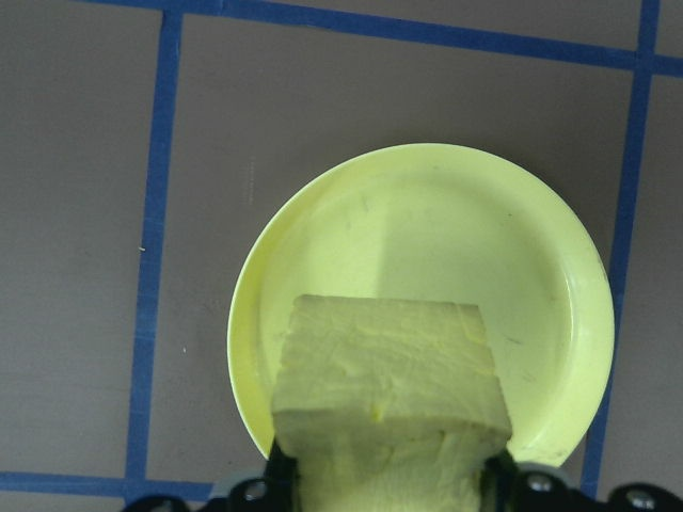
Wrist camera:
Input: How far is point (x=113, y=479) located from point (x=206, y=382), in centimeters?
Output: 6.7 cm.
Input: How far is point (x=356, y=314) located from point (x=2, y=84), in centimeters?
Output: 20.1 cm.
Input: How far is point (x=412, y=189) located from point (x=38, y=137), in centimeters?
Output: 17.8 cm.
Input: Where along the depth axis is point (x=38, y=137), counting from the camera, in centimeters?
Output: 23.0 cm.
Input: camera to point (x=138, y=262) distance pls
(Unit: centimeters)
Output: 23.8 cm.
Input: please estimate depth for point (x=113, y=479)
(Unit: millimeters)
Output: 245 mm.
